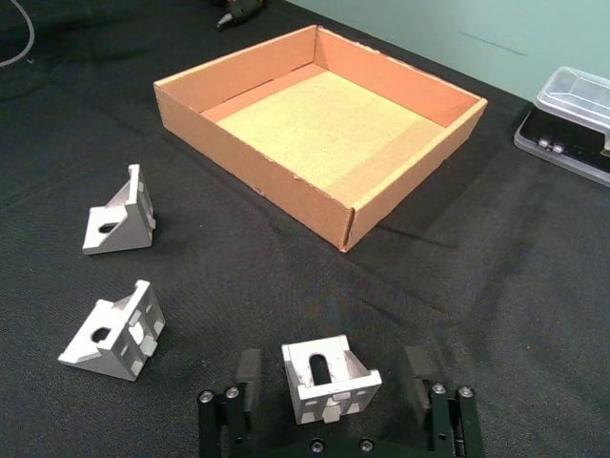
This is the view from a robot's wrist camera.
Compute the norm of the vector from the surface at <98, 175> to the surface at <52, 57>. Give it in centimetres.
20.7
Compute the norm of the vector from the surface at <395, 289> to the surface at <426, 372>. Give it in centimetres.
9.4
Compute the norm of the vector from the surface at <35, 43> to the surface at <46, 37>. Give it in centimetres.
1.6
